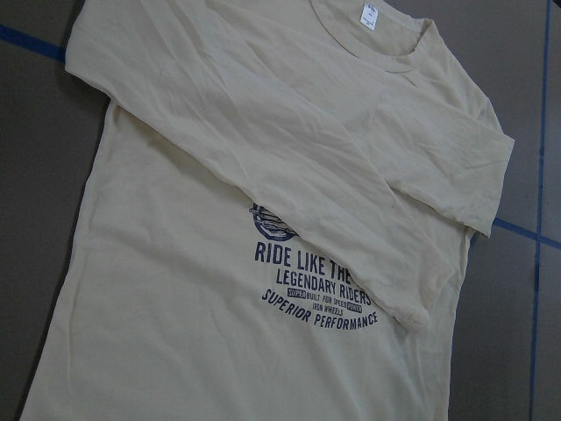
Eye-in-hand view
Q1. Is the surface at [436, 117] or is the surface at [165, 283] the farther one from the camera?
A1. The surface at [436, 117]

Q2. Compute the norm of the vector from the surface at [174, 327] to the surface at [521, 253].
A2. 47.6cm

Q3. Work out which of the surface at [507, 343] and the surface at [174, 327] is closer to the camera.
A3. The surface at [174, 327]

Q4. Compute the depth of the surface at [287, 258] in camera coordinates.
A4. 35.7cm

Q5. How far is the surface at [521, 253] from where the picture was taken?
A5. 55.0cm

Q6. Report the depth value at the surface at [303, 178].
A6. 37.4cm

